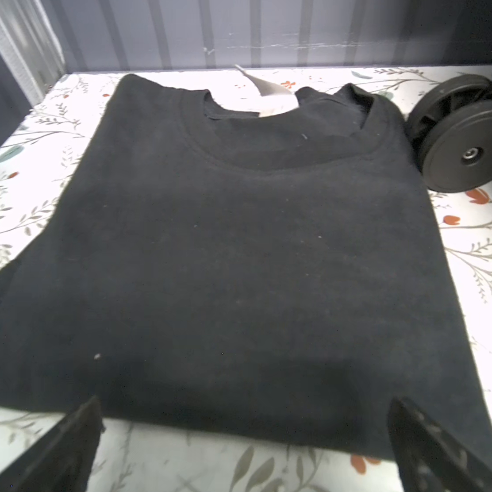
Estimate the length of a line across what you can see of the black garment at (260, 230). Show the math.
Actual span ≈ 18.4 cm
Edge pixels: (233, 432), (276, 116)
Span in pixels = √((276 − 233)² + (432 − 116)²) = 319 px
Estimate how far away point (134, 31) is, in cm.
35.6
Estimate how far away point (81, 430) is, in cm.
8.5
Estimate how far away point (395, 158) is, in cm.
20.0
